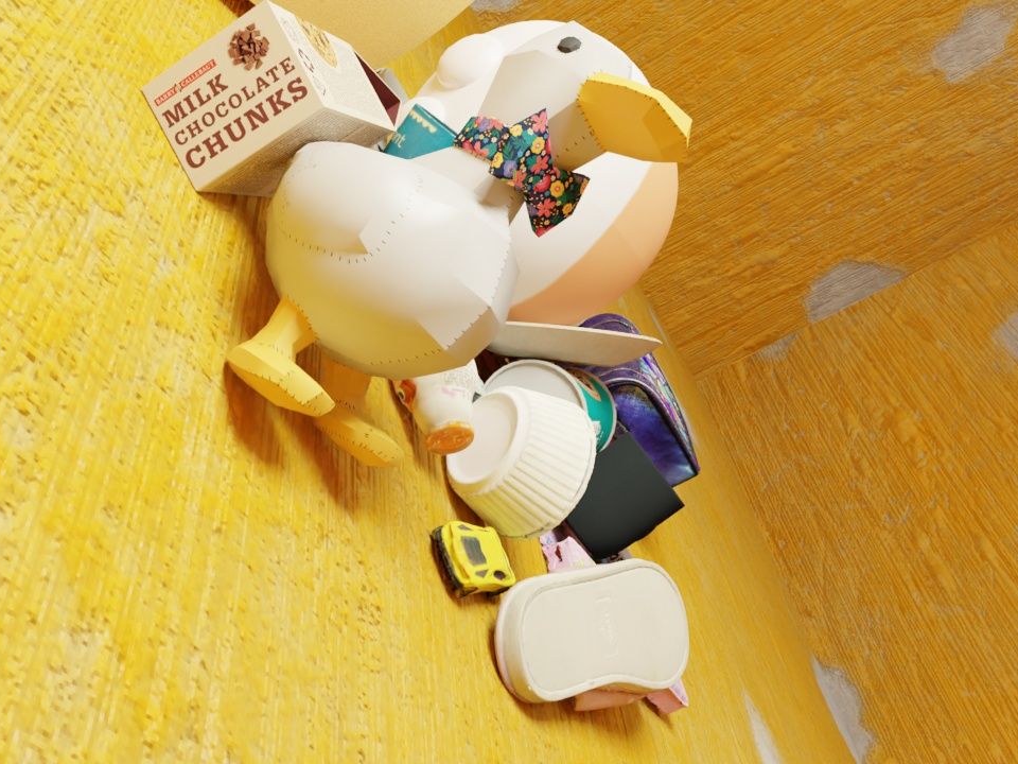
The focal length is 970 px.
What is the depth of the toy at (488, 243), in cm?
54.7
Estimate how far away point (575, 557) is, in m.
0.912
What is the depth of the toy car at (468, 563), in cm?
67.0
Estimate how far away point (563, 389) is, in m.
0.849
